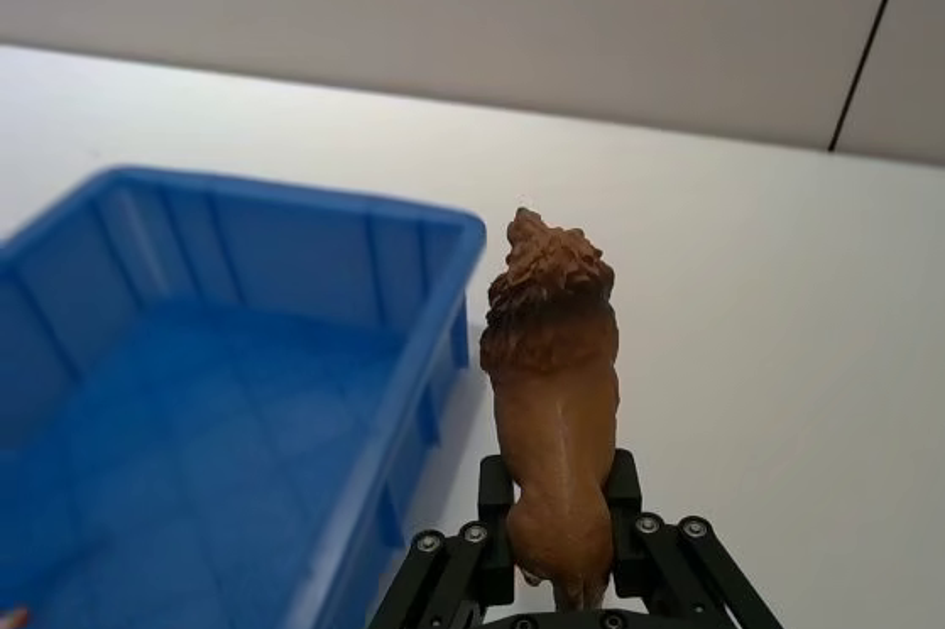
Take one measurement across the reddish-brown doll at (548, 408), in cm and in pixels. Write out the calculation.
Physical size ≈ 2.9 cm
Edges: (493, 410), (617, 407)
Size in pixels = √((617 - 493)² + (410 - 407)²) = 124 px
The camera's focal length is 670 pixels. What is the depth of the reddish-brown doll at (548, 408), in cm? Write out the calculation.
Depth = focal length × physical size / size in pixels = 670 × 2.9 / 124 = 15.7 cm
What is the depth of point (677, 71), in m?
0.49
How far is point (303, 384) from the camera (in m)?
0.30
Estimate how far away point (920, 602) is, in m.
0.24
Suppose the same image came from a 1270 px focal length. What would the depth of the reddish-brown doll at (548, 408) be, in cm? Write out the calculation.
Depth = focal length × physical size / size in pixels = 1270 × 2.9 / 124 = 29.7 cm
